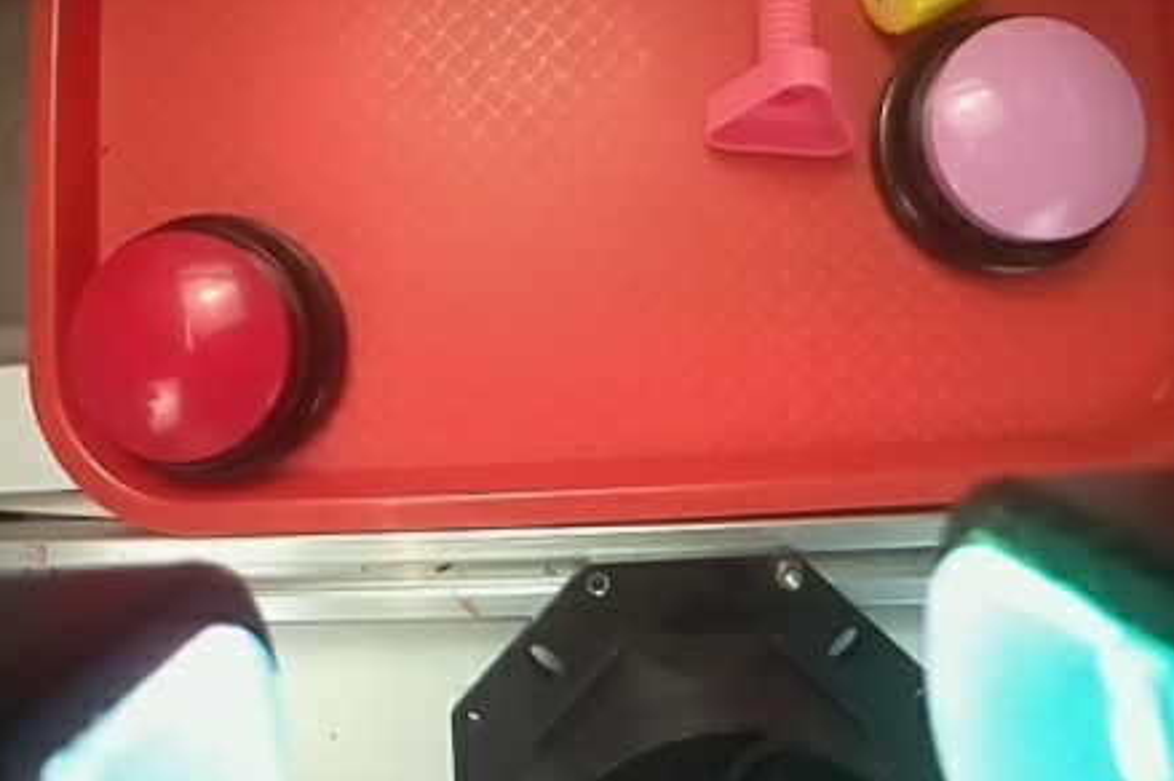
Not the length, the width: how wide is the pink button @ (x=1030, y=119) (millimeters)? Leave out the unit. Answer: 70
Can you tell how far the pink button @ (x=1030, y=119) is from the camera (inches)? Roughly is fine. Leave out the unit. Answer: 10
